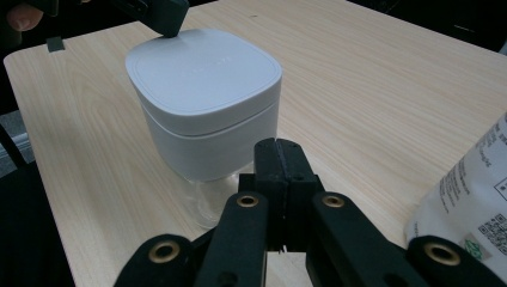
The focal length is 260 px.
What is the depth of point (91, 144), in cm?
25.7
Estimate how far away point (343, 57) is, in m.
0.38
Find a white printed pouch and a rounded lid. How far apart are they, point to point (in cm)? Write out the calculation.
White printed pouch: pixel (472, 184), depth ≈ 13.2 cm
Rounded lid: pixel (203, 90), depth ≈ 12.9 cm
Offset across the image ≈ 14.5 cm
Depth offset = 13.2 - 12.9 = 0.3 cm
Straight-line distance = √(offset across the image² + depth offset²) = √(14.5² + 0.3²) = 14.5 cm
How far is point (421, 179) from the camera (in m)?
0.23
